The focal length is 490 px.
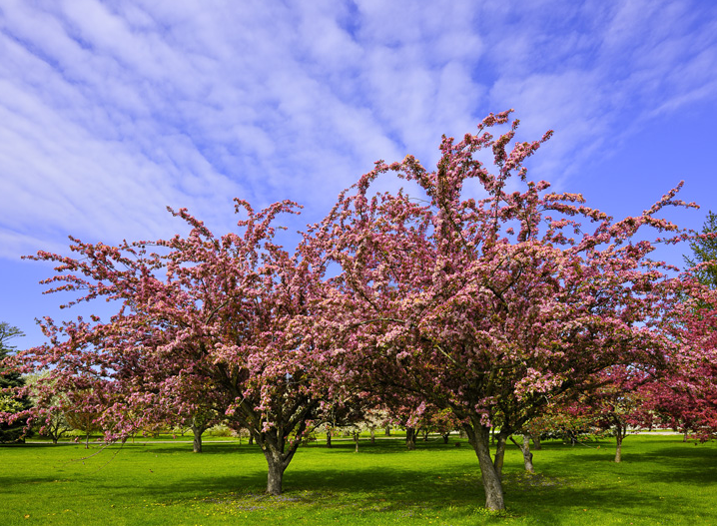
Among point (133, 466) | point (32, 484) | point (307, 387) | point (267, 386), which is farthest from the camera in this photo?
point (133, 466)

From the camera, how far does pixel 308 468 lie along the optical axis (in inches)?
1128

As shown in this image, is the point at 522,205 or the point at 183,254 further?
the point at 183,254

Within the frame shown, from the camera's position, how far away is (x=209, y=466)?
102 ft

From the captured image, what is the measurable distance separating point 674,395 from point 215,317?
63.5ft

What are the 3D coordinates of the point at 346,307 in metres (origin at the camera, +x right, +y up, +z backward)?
(-0.32, -1.14, -12.47)

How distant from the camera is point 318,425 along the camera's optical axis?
1781 centimetres

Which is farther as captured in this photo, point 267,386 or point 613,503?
point 613,503

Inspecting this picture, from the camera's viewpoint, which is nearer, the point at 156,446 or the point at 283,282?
the point at 283,282

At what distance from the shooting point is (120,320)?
15190 mm

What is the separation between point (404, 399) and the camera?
48.8 feet

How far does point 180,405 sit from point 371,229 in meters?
8.53

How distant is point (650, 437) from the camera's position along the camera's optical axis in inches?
2385

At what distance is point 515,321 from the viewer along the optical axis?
1263cm

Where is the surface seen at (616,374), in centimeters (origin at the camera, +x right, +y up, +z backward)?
(809, -350, -1534)

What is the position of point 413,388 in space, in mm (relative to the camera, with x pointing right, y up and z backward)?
(1540, -3494, -13637)

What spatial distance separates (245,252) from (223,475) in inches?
566

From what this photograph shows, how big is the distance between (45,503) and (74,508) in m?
1.70

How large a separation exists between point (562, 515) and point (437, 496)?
15.7ft

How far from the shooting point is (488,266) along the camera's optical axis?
11.0 m

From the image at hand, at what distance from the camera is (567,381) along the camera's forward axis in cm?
1334

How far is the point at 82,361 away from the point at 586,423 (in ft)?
64.2

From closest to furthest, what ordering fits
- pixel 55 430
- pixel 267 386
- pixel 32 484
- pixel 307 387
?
pixel 267 386 < pixel 307 387 < pixel 32 484 < pixel 55 430
